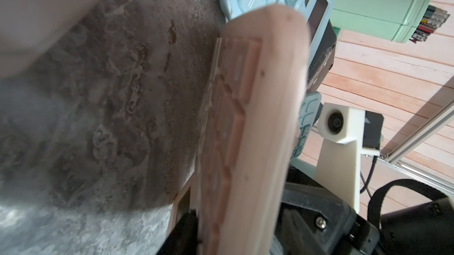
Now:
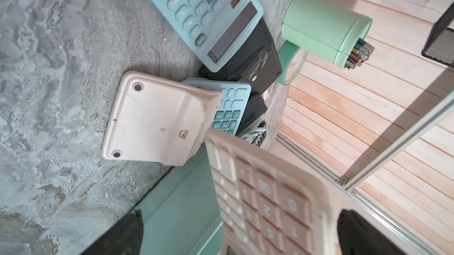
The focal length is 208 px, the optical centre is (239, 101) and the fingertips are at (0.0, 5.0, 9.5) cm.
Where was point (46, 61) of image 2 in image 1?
[128, 161]
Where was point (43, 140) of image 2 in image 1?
[132, 253]
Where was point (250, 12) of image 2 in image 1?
[321, 6]
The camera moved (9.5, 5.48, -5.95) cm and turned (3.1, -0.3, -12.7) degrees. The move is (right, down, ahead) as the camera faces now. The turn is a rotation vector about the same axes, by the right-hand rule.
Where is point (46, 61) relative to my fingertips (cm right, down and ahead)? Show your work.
Match in image 1: (128, 161)
Lens distortion: small
With the camera's turn undone = (128, 161) rotated by (-3.1, 0.3, 12.7) degrees = (116, 147)
Shift in y = 147 - 61 = 86 px
Pixels from centre = 147 - 101 = 46 px
Depth = (focal length · move down - pixels from centre · move ahead) / shift = (208 · 5.48 - 46 · (-5.95)) / 86 = (1139.84 - (-273.7)) / 86 = 1413.54 / 86 = 16.4 cm
Right of the camera ≈ -15.3 cm
Down from the camera ≈ -3.0 cm
Offset = (right, down, depth) - fingertips = (-15.3, -3.0, 16.4) - (0.0, 5.0, 9.5) = (-15.3, -8.0, 6.9) cm
Would closing now pinch that exact spot? no
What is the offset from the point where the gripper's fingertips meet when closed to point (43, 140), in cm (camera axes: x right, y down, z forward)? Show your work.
Match in image 1: (132, 253)
Lens distortion: small
With the camera's turn undone = (132, 253) rotated by (-3.1, 0.3, 12.7) degrees = (96, 242)
Shift in y = 242 - 140 = 102 px
Pixels from centre = 242 - 101 = 141 px
Depth = (focal length · move down - pixels from centre · move ahead) / shift = (208 · 5.48 - 141 · (-5.95)) / 102 = (1139.84 - (-838.95)) / 102 = 1978.79 / 102 = 19.4 cm
Right of the camera ≈ -18.4 cm
Down from the camera ≈ 3.4 cm
Offset = (right, down, depth) - fingertips = (-18.4, 3.4, 19.4) - (0.0, 5.0, 9.5) = (-18.4, -1.6, 9.9) cm
Would closing now pinch that exact spot? no
